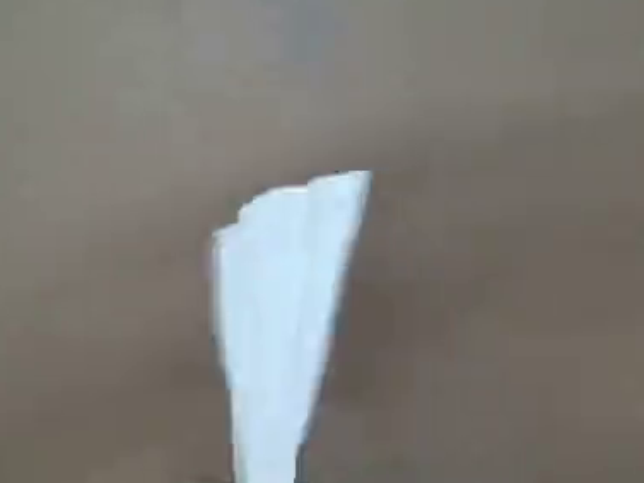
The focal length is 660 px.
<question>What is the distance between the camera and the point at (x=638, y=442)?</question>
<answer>0.416 metres</answer>
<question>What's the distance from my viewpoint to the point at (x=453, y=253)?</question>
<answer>0.381 metres</answer>
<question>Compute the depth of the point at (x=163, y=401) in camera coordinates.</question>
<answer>0.388 metres</answer>
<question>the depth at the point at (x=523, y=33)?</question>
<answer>0.358 metres</answer>
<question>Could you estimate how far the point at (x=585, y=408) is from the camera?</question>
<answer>0.408 metres</answer>
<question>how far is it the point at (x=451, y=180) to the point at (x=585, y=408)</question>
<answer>0.169 metres</answer>
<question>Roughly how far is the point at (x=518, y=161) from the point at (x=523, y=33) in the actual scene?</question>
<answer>0.065 metres</answer>
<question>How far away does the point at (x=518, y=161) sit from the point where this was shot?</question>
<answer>0.372 metres</answer>
